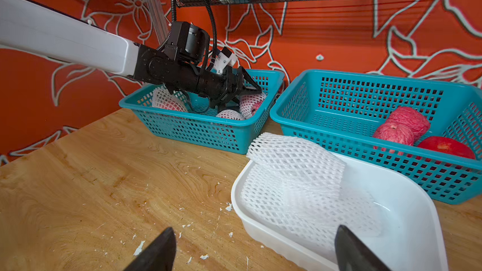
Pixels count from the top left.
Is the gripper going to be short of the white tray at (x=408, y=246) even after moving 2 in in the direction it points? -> Yes
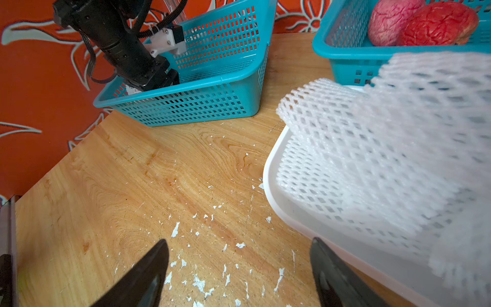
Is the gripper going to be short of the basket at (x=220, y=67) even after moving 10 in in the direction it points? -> Yes
